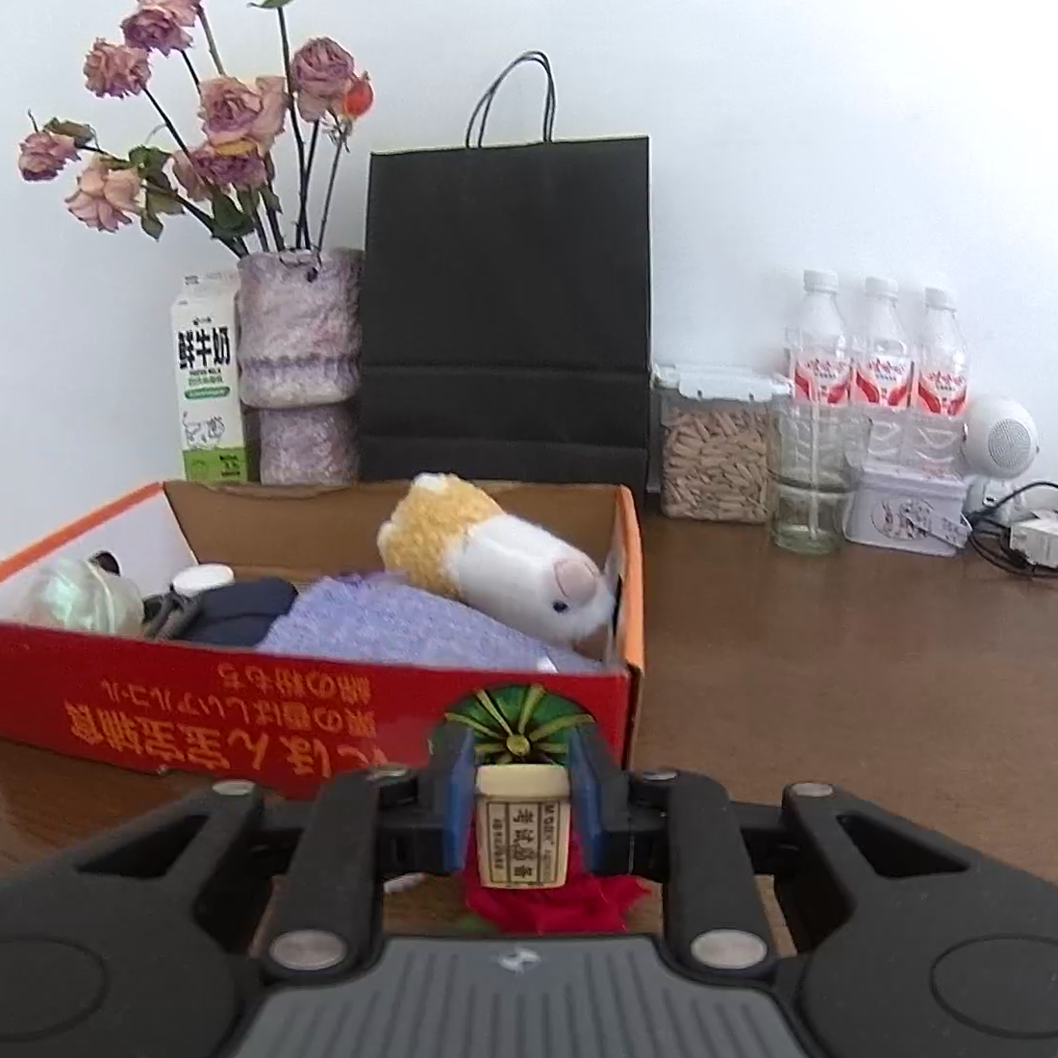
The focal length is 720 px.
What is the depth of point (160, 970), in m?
0.048
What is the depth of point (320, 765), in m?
0.255
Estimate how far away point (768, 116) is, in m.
0.556
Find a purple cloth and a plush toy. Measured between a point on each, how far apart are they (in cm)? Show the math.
Purple cloth: pixel (346, 620), depth ~ 30.2 cm
Plush toy: pixel (448, 538), depth ~ 34.5 cm
Difference across the image ~ 5.5 cm
Depth difference = 34.5 - 30.2 = 4.3 cm
Total distance = sqrt(difference across the image**2 + depth difference**2) = sqrt(5.5**2 + 4.3**2) = 7.0 cm
